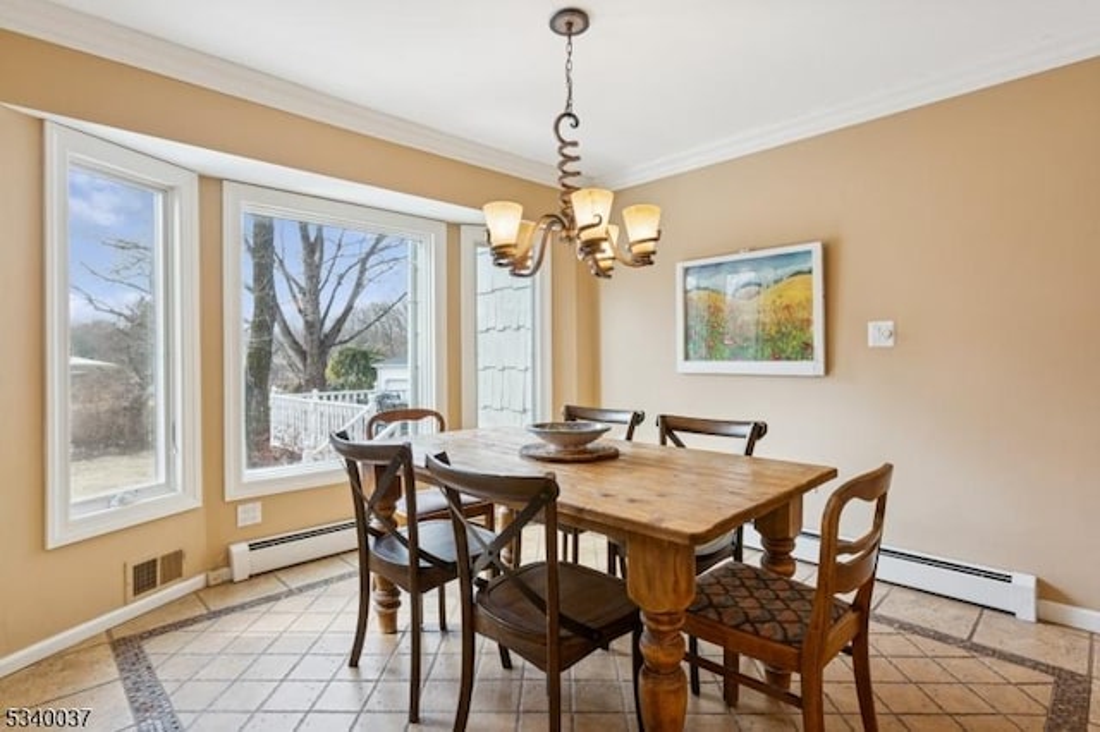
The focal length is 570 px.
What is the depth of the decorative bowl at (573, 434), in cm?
231.1
